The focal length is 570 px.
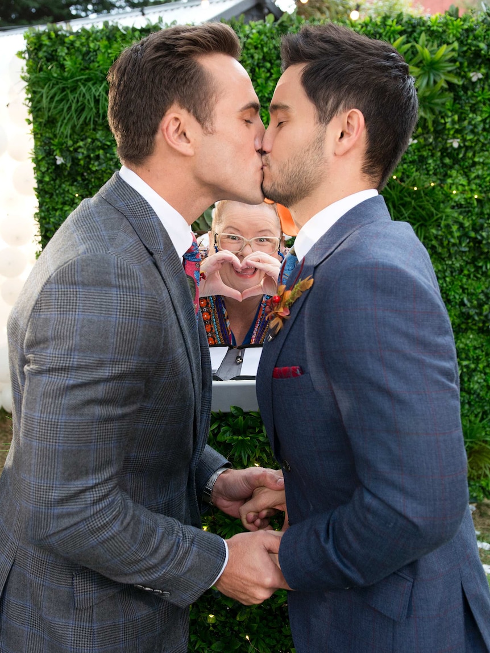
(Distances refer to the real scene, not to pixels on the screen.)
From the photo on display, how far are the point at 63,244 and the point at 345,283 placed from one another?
28.0 inches

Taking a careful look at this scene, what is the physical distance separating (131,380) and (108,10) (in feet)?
78.4

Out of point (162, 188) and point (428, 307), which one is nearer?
point (428, 307)

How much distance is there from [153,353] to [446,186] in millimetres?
4020

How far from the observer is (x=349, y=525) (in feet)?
4.20

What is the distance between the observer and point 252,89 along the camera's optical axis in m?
1.97

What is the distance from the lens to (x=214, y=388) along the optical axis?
2.21 metres

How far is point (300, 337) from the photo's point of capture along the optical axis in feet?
4.64

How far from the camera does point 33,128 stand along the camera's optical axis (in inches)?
194

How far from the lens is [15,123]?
5.21 meters

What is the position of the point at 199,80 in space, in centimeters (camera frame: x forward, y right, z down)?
(183, -15, -79)

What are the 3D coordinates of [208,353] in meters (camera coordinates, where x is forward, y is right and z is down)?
(1.84, -0.12, 0.09)

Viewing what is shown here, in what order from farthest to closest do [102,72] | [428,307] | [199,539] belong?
[102,72]
[199,539]
[428,307]

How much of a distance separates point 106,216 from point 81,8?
76.8ft

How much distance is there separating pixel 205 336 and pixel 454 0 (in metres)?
28.8

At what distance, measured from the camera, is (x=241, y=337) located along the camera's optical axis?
3.54m

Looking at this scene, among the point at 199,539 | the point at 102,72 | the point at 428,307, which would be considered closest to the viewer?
the point at 428,307

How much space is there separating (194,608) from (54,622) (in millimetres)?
784

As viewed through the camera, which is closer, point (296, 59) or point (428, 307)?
point (428, 307)

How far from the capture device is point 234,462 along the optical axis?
7.29ft

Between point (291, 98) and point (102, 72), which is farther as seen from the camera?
point (102, 72)

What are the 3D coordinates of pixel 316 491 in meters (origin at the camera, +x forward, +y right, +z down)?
(1.50, 0.19, 0.44)

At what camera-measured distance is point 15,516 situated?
1657 mm
